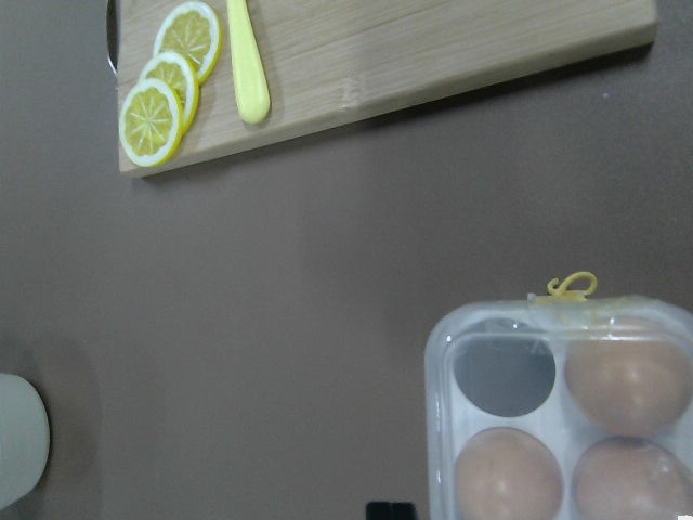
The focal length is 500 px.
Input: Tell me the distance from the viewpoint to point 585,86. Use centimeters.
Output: 23.4 centimeters
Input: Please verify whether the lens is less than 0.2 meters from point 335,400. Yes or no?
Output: No
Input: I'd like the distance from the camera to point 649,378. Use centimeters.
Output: 16.8 centimeters
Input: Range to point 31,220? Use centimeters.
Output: 42.9 centimeters
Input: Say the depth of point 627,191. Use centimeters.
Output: 22.4 centimeters
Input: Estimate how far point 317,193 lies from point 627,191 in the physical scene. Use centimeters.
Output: 16.2 centimeters
